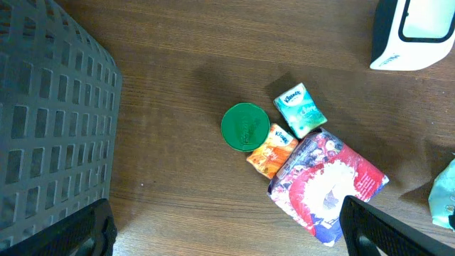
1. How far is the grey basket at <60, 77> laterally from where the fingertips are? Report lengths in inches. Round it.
7 to the left
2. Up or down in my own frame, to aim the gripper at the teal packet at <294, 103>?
down
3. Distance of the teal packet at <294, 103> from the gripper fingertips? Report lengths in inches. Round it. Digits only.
12
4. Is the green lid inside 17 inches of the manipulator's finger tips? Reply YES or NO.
YES.
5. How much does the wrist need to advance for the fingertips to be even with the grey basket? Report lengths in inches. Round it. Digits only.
7
